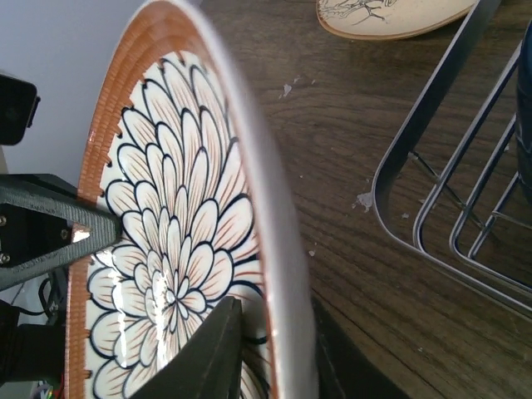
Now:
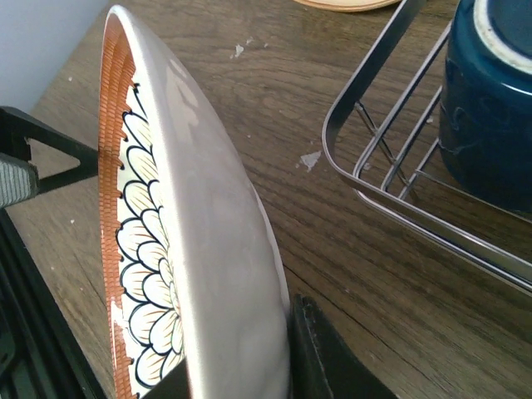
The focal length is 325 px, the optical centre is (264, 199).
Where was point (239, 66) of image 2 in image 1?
[288, 105]
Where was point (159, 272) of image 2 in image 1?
hidden
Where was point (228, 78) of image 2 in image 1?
[277, 118]
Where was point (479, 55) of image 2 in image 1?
out of view
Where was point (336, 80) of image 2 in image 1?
[389, 111]
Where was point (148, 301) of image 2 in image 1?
hidden
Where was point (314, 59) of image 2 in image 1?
[364, 91]
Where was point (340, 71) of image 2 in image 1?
[393, 101]
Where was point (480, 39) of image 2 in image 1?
out of view
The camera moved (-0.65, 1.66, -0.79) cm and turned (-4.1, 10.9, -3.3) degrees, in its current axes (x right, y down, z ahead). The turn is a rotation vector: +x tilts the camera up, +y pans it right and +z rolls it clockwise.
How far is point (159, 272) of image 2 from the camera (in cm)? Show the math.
Match in image 1: hidden, so can't triangulate
Depth ≈ 19.8 cm
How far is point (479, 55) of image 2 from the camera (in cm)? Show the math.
Match in image 1: out of view, so can't triangulate
Depth ≈ 10.7 cm
